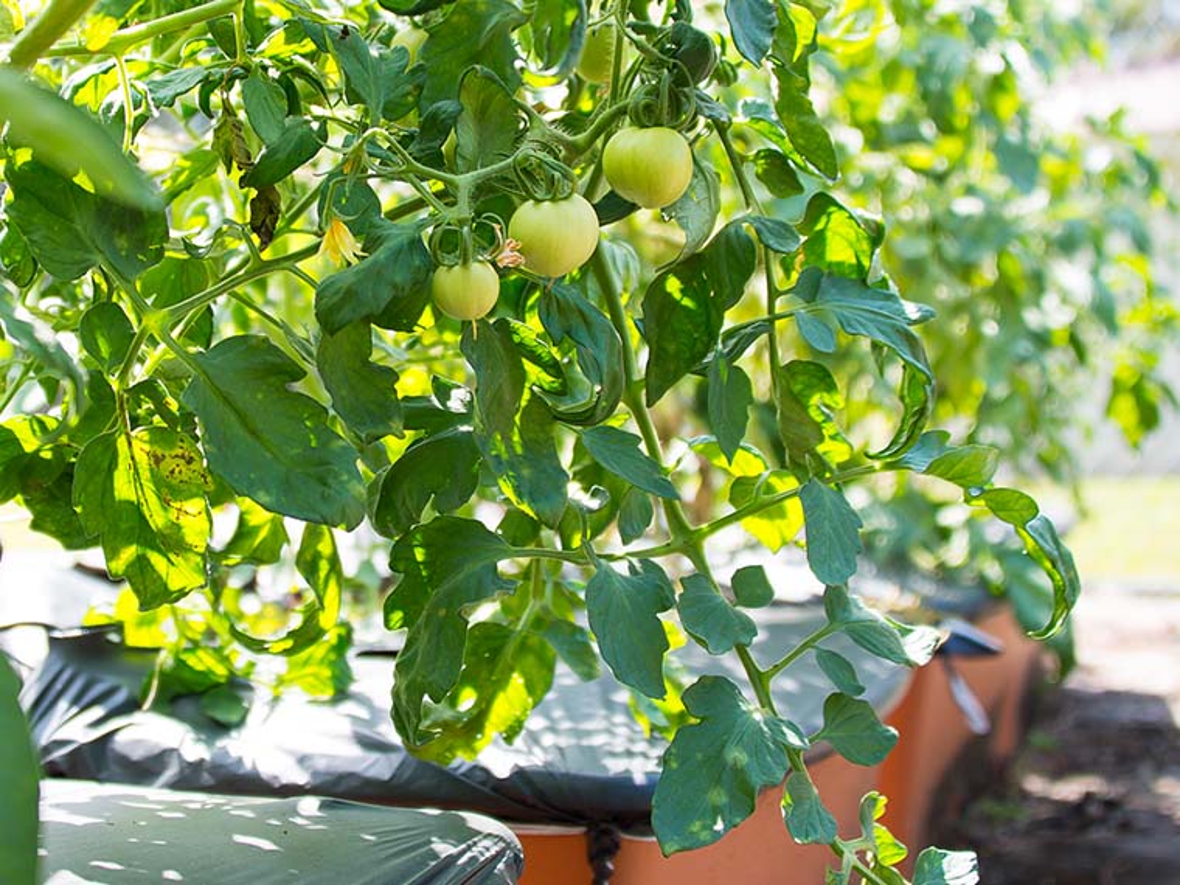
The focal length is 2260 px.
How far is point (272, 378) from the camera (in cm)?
102.1
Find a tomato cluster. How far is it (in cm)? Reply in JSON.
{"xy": [565, 213], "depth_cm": 100.8}
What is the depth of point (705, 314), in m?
1.122
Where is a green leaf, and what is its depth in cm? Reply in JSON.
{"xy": [437, 609], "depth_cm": 111.8}
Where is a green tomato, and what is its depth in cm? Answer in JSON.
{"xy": [648, 165], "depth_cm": 103.4}
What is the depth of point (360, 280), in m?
0.974
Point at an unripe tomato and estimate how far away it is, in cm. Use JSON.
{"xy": [555, 235], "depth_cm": 100.6}
